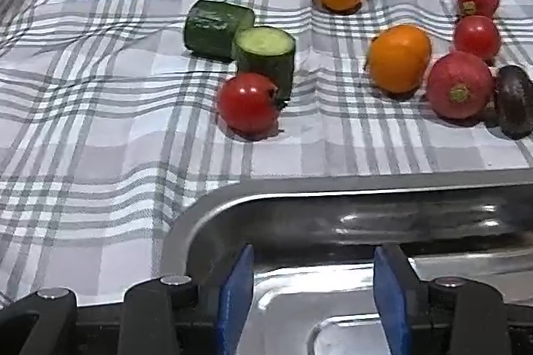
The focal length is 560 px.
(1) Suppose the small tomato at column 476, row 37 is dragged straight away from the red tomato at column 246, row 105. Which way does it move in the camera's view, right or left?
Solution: right
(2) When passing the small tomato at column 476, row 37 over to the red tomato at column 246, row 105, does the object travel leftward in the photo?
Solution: yes
